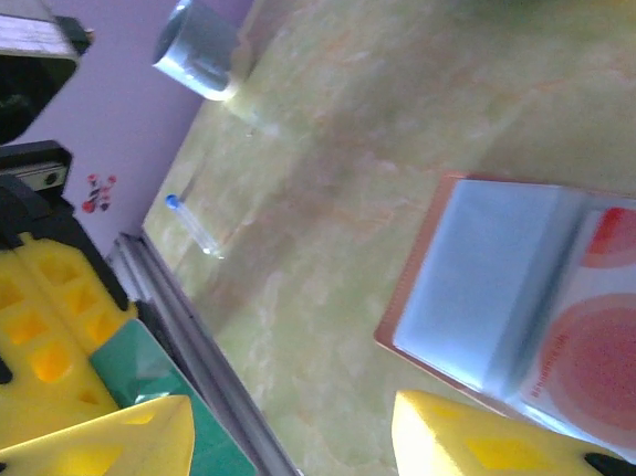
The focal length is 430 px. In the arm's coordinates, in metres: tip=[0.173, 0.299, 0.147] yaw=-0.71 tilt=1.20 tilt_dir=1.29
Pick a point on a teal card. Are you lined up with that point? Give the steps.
Teal card: pixel (149, 377)
Where the gripper would land if lowered vertically: (544, 456)
Gap right in the picture ≈ -0.044 m
Gap up in the picture ≈ 0.015 m
Picture right, in the arm's axes = (cos(yaw), sin(yaw)) = (cos(-0.71), sin(-0.71)) = (0.758, -0.652)
Picture up, in the arm's axes = (-sin(yaw), cos(yaw)) = (0.652, 0.758)
Move = gap right · picture right + gap up · picture up = -0.044 · (0.758, -0.652) + 0.015 · (0.652, 0.758) = (-0.024, 0.040) m
New position = tip + move = (0.173, 0.299) + (-0.024, 0.040) = (0.149, 0.339) m
Distance to move = √((-0.024)² + 0.040²) = 0.047 m
Lined up (within 0.02 m)? 0.047 ≥ 0.02, so no
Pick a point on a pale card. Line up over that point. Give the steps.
Pale card: pixel (592, 332)
Where the gripper would land if lowered vertically: (544, 456)
Gap right in the picture ≈ 0.034 m
Gap up in the picture ≈ 0.039 m
Picture right, in the arm's axes = (cos(yaw), sin(yaw)) = (cos(-0.71), sin(-0.71)) = (0.758, -0.652)
Picture up, in the arm's axes = (-sin(yaw), cos(yaw)) = (0.652, 0.758)
Move = gap right · picture right + gap up · picture up = 0.034 · (0.758, -0.652) + 0.039 · (0.652, 0.758) = (0.051, 0.007) m
New position = tip + move = (0.173, 0.299) + (0.051, 0.007) = (0.224, 0.306) m
Distance to move = √(0.051² + 0.007²) = 0.051 m
Lined up before moving (within 0.02 m)? 0.051 ≥ 0.02, so no
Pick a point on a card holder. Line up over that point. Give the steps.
Card holder: pixel (481, 289)
Where the gripper would land if lowered vertically: (544, 456)
Gap right in the picture ≈ 0.000 m
Gap up in the picture ≈ 0.070 m
Picture right, in the arm's axes = (cos(yaw), sin(yaw)) = (cos(-0.71), sin(-0.71)) = (0.758, -0.652)
Picture up, in the arm's axes = (-sin(yaw), cos(yaw)) = (0.652, 0.758)
Move = gap right · picture right + gap up · picture up = 0.000 · (0.758, -0.652) + 0.070 · (0.652, 0.758) = (0.046, 0.053) m
New position = tip + move = (0.173, 0.299) + (0.046, 0.053) = (0.219, 0.352) m
Distance to move = √(0.046² + 0.053²) = 0.070 m
Lined up before moving (within 0.02 m)? 0.070 ≥ 0.02, so no
